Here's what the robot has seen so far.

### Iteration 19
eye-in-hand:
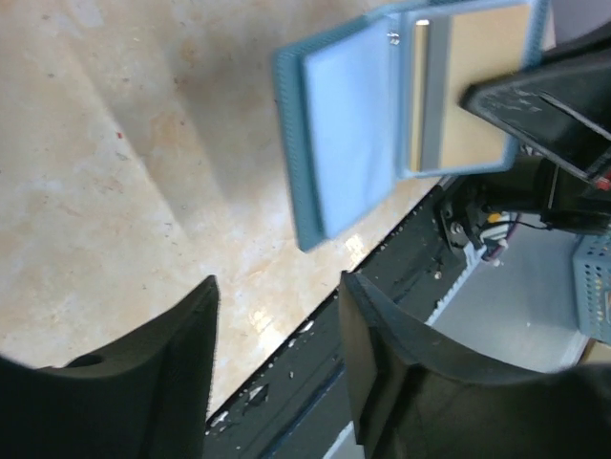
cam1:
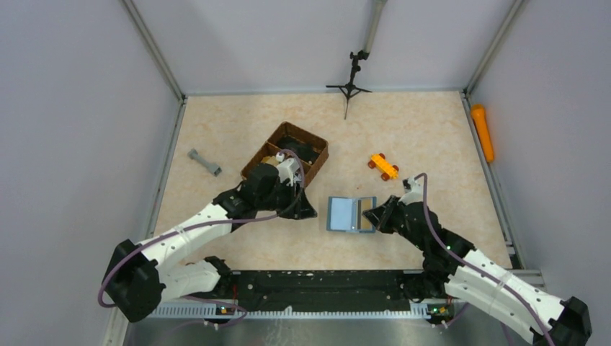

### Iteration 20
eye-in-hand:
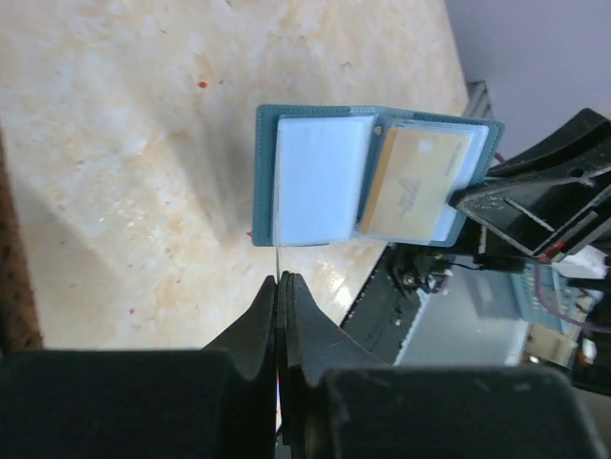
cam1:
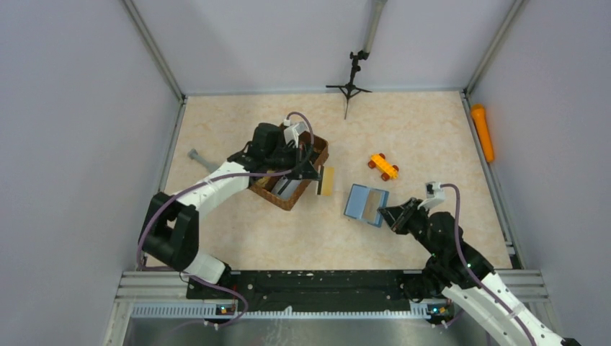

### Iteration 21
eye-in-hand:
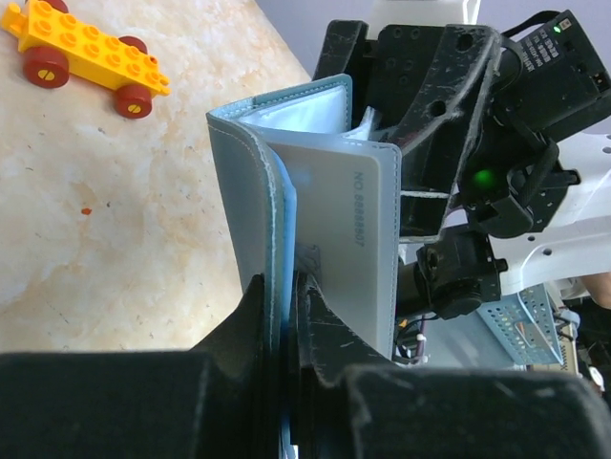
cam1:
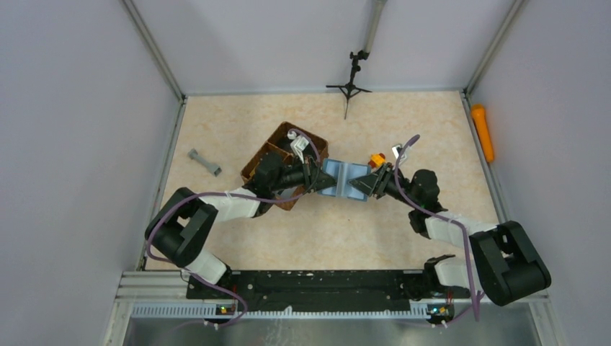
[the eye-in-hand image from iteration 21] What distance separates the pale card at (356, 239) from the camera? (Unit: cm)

13.2cm

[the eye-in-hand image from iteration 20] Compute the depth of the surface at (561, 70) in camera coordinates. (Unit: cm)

63.2cm

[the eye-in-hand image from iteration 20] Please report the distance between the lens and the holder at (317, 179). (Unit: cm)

26.9cm

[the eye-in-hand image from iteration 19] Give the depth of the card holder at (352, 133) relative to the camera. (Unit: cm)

20.7cm

